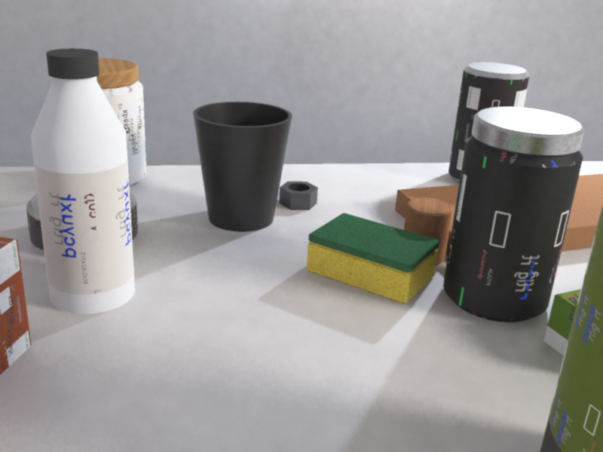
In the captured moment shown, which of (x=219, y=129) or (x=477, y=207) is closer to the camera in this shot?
(x=477, y=207)

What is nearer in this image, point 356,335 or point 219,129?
point 356,335

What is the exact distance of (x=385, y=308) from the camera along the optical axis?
479mm

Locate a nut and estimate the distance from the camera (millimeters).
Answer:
(298, 195), 629 millimeters

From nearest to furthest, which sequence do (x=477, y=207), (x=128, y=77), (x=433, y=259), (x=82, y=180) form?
(x=82, y=180) → (x=477, y=207) → (x=433, y=259) → (x=128, y=77)

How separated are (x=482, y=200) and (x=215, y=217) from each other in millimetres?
241

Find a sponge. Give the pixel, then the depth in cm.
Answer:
(372, 257), 48.5 cm

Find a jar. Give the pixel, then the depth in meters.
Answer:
(512, 212), 0.432 meters

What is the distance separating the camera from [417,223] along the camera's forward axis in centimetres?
52.9

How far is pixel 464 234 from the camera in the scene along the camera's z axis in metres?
0.460

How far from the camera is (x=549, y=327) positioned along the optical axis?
44.2 centimetres

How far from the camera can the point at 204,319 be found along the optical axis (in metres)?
0.453

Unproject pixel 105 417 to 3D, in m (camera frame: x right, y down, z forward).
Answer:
(-0.105, 0.103, 0.360)

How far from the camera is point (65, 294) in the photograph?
44.8cm

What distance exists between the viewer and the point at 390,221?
0.621 metres

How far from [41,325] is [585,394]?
0.327 metres

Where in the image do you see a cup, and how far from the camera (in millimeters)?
(241, 161), 549 millimeters

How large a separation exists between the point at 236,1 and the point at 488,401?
103.97 inches

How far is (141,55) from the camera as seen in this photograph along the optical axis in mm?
2830

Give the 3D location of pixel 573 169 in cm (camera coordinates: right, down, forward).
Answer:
(17.2, -3.6, 42.7)

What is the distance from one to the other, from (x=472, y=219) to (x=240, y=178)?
0.199m
